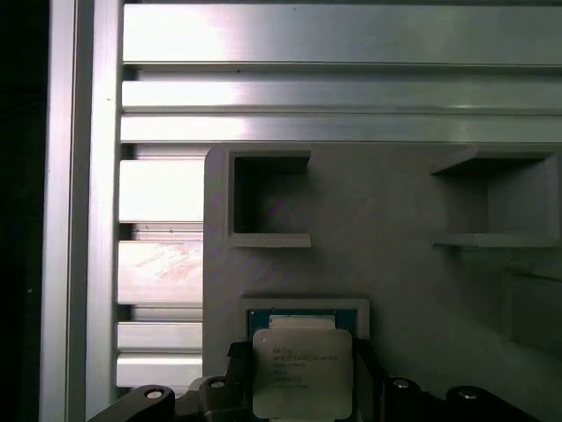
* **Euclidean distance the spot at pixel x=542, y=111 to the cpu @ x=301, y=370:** 6.8 inches
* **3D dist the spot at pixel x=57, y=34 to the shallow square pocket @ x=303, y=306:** 7.1 inches
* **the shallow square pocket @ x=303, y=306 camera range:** 6.0 inches
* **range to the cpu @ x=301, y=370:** 5.7 inches
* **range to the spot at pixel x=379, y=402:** 4.5 inches
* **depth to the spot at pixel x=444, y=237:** 6.1 inches
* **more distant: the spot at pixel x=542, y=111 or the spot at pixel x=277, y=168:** the spot at pixel x=542, y=111
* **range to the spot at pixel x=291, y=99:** 6.9 inches
